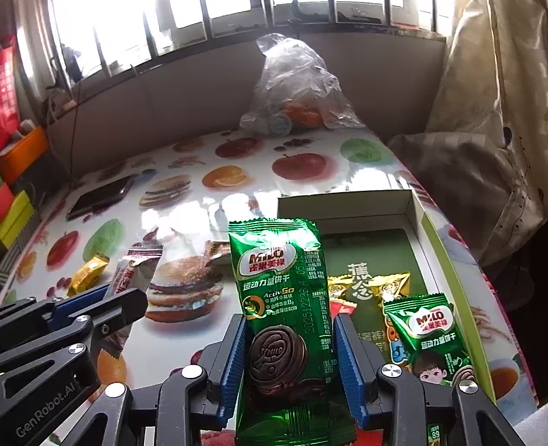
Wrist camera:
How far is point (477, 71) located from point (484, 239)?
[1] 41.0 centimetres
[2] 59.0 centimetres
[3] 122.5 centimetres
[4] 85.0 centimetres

1

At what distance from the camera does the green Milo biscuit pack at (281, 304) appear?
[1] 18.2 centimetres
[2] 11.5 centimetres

2

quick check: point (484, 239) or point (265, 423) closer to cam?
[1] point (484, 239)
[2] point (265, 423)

2

